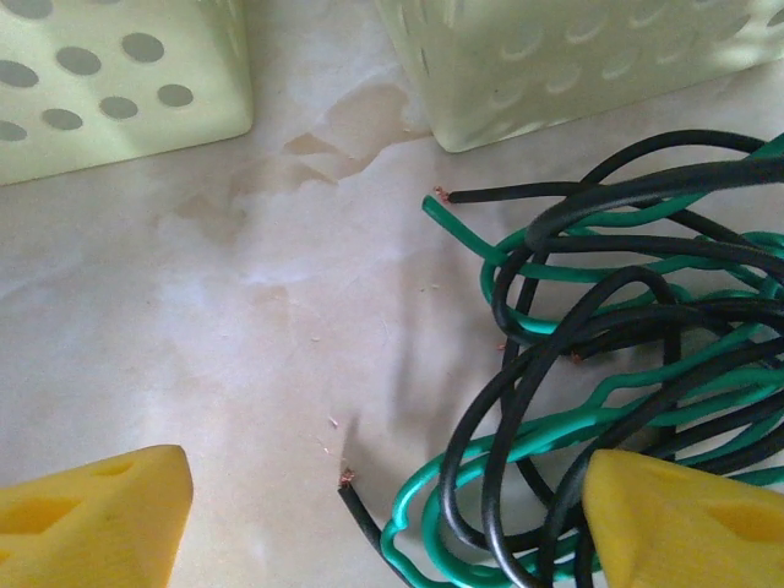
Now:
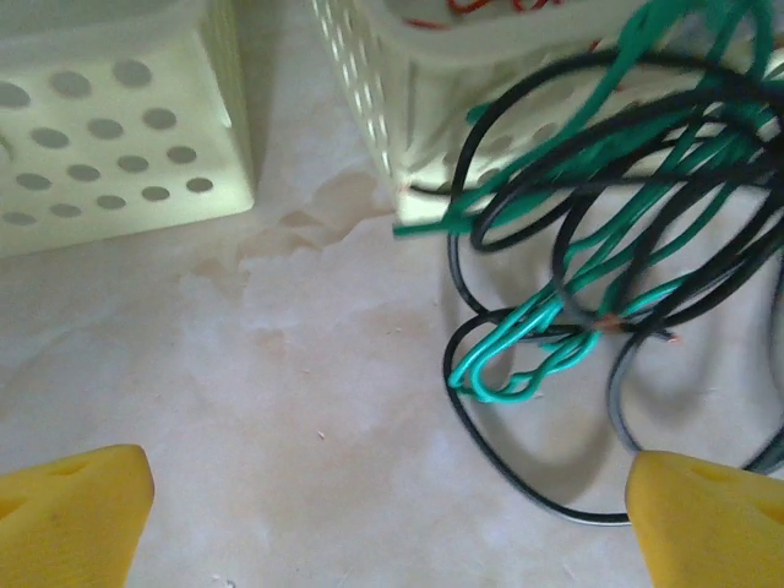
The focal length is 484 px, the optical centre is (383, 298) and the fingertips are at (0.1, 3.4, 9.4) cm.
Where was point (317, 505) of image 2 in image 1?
[325, 513]
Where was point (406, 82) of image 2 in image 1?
out of view
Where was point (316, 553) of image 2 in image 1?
[326, 577]
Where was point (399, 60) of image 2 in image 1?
out of view
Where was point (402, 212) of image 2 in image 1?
[441, 136]
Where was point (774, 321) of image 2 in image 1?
out of view
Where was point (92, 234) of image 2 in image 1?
[52, 166]
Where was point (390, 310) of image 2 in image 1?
[424, 261]
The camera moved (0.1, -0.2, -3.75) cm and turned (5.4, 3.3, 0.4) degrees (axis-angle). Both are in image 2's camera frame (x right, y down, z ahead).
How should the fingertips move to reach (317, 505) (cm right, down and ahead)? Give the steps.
Match in image 1: (325, 513)
Lens distortion: small
With the camera's turn undone = (325, 513) rotated by (-5.4, -3.3, -0.4) degrees = (295, 573)
Disparity in y = 573 - 505 = 68 px
Pixels from centre = 573 - 298 = 275 px
Depth = (focal length · move down - pixels from centre · move ahead) / disparity = (484 · (-0.2) - 275 · (-3.75)) / 68 = (-96.8 - (-1031.25)) / 68 = 934.45 / 68 = 13.7 cm
Right of the camera = (x - centre x) · depth / focal length = (317 - 383) · 13.7 / 484 = -1.9 cm
Down from the camera = (y - centre y) · depth / focal length = (505 - 298) · 13.7 / 484 = 5.9 cm
From the fingertips = (right, down, depth) - fingertips = (-1.9, 5.9, 13.7) - (0.1, 3.4, 9.4) = (-2.0, 2.5, 4.3) cm
Between the fingers? no
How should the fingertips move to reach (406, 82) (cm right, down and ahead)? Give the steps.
Match in image 1: out of view, so can't triangulate
Depth by eye ≈ 11.2 cm
Right of the camera = (x - centre x) · depth / focal length = (406 - 383) · 11.2 / 484 = 0.5 cm
Down from the camera = (y - centre y) · depth / focal length = (82 - 298) · 11.2 / 484 = -5.0 cm
From the fingertips = (right, down, depth) - fingertips = (0.5, -5.0, 11.2) - (0.1, 3.4, 9.4) = (0.4, -8.4, 1.8) cm
Between the fingers? no
